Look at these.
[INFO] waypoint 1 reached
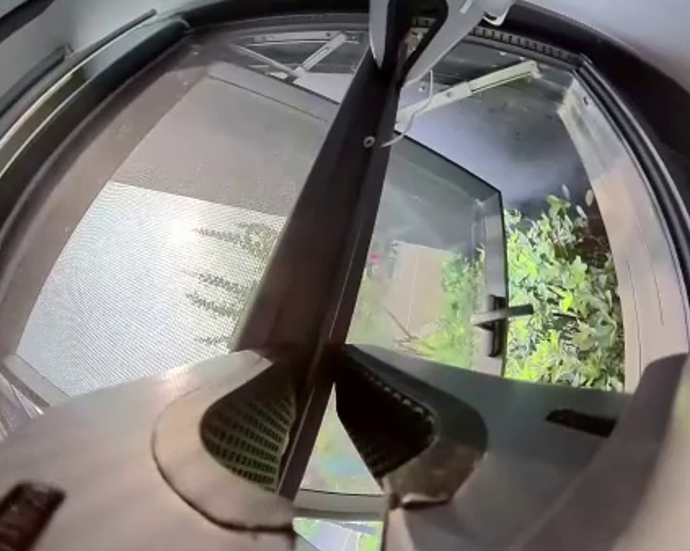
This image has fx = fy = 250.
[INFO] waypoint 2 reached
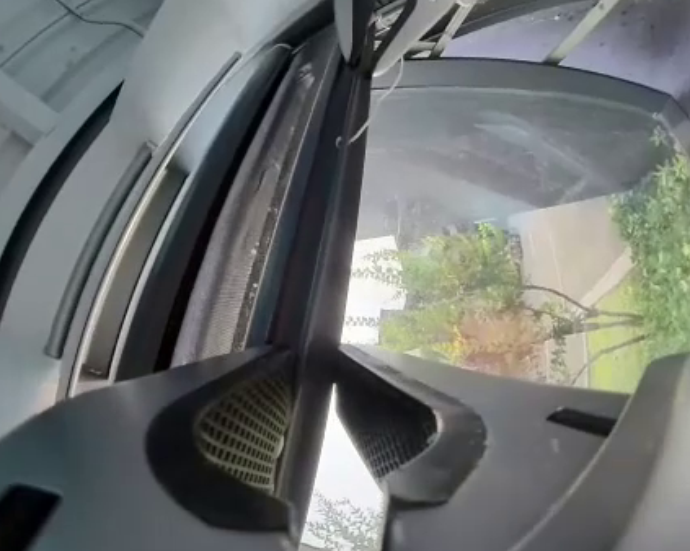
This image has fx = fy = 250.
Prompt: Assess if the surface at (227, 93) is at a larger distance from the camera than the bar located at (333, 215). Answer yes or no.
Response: yes

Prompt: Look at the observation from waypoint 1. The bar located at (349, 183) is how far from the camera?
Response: About 12.7 cm from the camera.

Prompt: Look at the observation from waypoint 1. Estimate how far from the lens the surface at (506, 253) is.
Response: I'd say 49.4 cm.

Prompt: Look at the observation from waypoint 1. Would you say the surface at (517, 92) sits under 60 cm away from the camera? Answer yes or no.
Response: yes

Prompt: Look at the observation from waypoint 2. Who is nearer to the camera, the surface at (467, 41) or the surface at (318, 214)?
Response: Going with the surface at (318, 214).

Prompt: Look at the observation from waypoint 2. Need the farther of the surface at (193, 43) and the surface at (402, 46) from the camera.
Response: The surface at (193, 43) is farther.

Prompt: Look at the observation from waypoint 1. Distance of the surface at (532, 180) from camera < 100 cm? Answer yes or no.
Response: yes

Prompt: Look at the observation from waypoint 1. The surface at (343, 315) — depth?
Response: 11.5 cm or so.

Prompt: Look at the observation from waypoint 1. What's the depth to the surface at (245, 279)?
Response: The surface at (245, 279) sits about 33.6 cm away.

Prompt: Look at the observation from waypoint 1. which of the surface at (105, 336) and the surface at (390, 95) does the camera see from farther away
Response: The surface at (105, 336), it's more distant.

